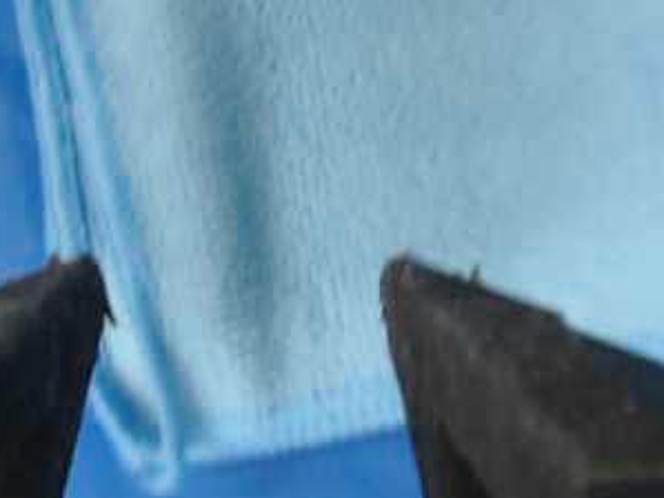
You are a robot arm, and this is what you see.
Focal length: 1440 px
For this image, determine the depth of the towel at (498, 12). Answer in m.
Estimated at 0.240 meters.

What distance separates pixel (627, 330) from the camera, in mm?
I'd say 240 millimeters.

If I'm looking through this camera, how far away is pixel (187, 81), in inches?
It's 9.3 inches away.

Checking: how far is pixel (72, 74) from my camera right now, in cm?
Roughly 23.8 centimeters from the viewpoint.

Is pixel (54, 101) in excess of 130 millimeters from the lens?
yep

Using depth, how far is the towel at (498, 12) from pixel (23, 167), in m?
I'd say 0.083 meters.

